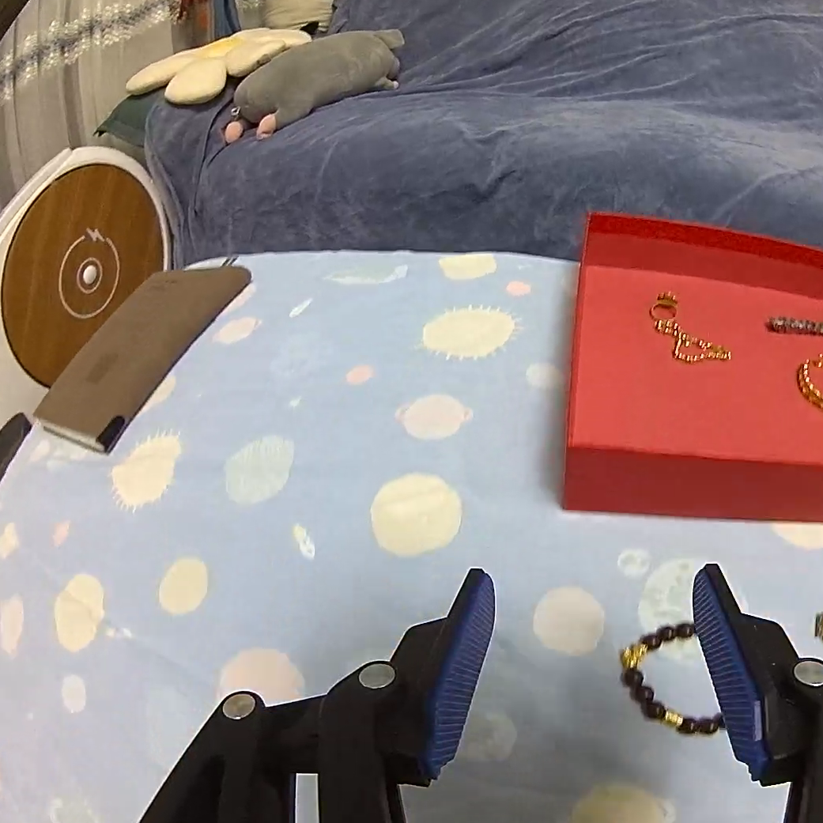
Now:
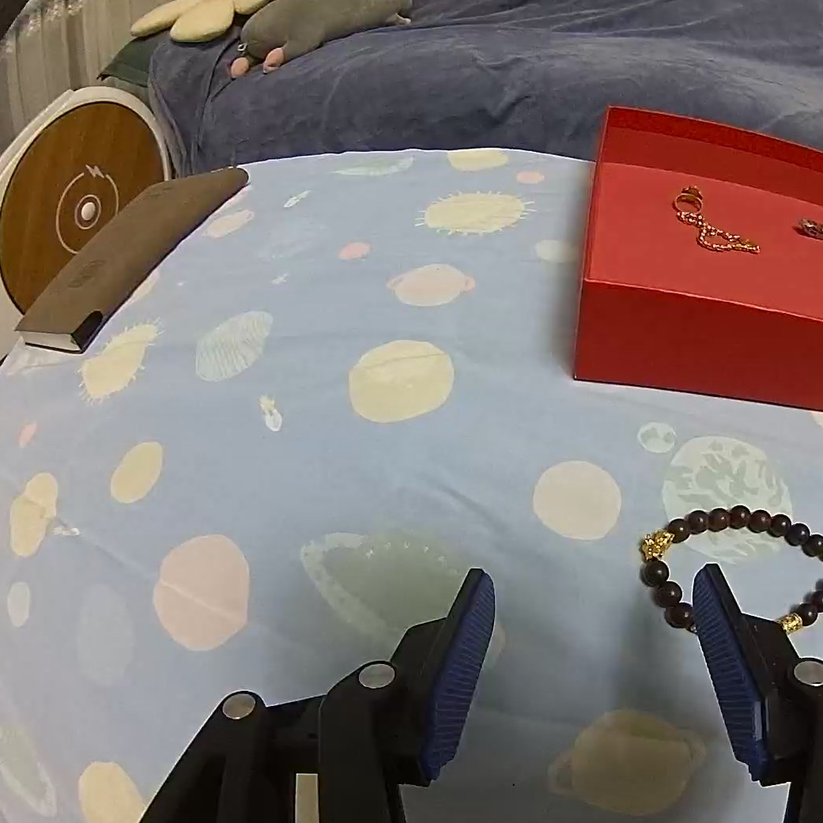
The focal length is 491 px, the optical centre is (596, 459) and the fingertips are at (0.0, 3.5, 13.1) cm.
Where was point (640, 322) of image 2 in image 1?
[617, 473]
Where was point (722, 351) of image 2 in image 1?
[688, 489]
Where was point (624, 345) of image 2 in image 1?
[605, 482]
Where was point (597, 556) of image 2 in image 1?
[585, 666]
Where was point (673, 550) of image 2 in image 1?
[647, 659]
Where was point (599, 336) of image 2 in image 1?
[584, 477]
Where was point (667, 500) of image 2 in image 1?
[643, 616]
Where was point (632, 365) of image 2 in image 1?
[612, 496]
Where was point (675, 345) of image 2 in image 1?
[647, 487]
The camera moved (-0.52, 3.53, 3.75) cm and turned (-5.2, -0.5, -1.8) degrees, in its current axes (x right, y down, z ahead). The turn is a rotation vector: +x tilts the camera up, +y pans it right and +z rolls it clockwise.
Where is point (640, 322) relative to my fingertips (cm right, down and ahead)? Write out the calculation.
In image 1: (617, 473)
Lens distortion: small
Corrected for the turn = (617, 473) rotated by (5.2, 0.5, 1.8) degrees = (622, 429)
Disparity in y = 429 − 322 = 107 px
Pixels from centre = 429 − 459 = -30 px
Depth = (focal length × move down − pixels from centre × move ahead) / disparity = (491 × 3.53 − (-30) × 3.75) / 107 = (1733.23 − (-112.5)) / 107 = 1845.73 / 107 = 17.2 cm
Right of the camera = (x − centre x) × depth / focal length = (640 − 596) × 17.2 / 491 = 1.5 cm
Down from the camera = (y − centre y) × depth / focal length = (322 − 459) × 17.2 / 491 = -4.8 cm
From the fingertips = (right, down, depth) − fingertips = (1.5, -4.8, 17.2) − (0.0, 3.5, 13.1) = (1.5, -8.3, 4.1) cm
Between the fingers? no
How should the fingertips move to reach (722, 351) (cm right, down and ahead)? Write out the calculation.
In image 1: (688, 489)
Lens distortion: small
Corrected for the turn = (688, 489) rotated by (5.2, 0.5, 1.8) degrees = (692, 447)
Disparity in y = 447 − 351 = 96 px
Pixels from centre = 447 − 459 = -12 px
Depth = (focal length × move down − pixels from centre × move ahead) / disparity = (491 × 3.53 − (-12) × 3.75) / 96 = (1733.23 − (-45)) / 96 = 1778.23 / 96 = 18.5 cm
Right of the camera ≈ 4.9 cm
Down from the camera ≈ -4.3 cm
From the fingertips = (right, down, depth) − fingertips = (4.9, -4.3, 18.5) − (0.0, 3.5, 13.1) = (4.9, -7.8, 5.4) cm
Between the fingers? no
